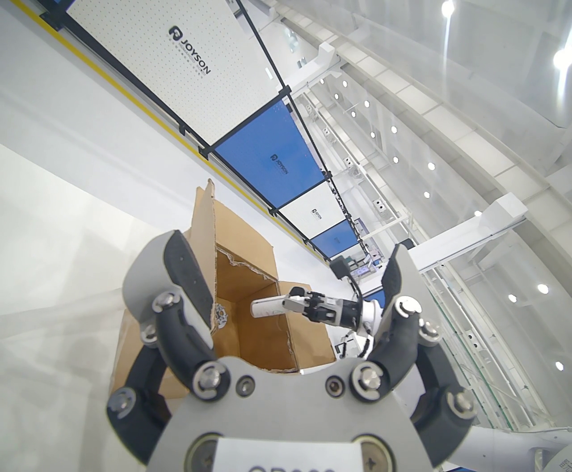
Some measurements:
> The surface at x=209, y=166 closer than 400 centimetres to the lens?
Yes
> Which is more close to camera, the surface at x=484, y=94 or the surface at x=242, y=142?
The surface at x=242, y=142
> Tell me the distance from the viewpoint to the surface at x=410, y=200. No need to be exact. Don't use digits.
Six hundred ninety-six centimetres
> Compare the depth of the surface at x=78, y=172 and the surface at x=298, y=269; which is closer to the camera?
The surface at x=78, y=172
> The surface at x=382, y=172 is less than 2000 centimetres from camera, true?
Yes
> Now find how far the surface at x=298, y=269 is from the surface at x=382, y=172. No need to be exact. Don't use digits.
Five hundred seventy-five centimetres
